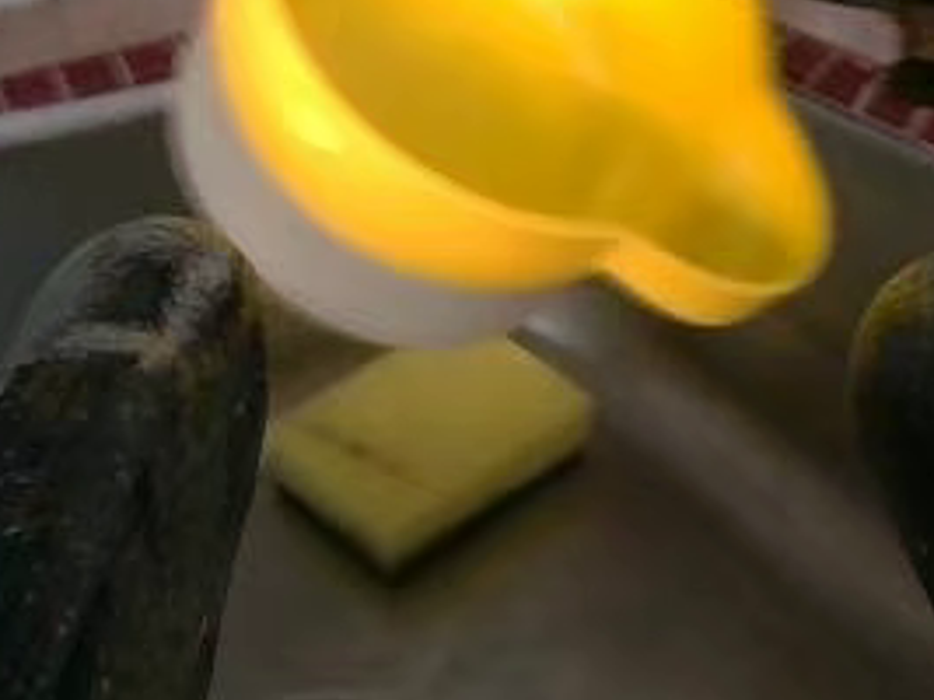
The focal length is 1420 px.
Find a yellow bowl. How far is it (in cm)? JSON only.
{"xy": [453, 40], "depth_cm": 28.0}
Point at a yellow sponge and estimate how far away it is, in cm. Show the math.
Pixel: (421, 446)
Edge pixels: (313, 511), (541, 361)
Size in the image = sqrt((541 - 313)^2 + (511 - 361)^2) = 273 px
Real size ≈ 9.8 cm
Depth = focal length * real size / size in the image = 1420 * 9.8 / 273 = 51.0 cm
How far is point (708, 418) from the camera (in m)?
0.49
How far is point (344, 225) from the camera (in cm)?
21.1
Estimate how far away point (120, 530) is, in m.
0.07
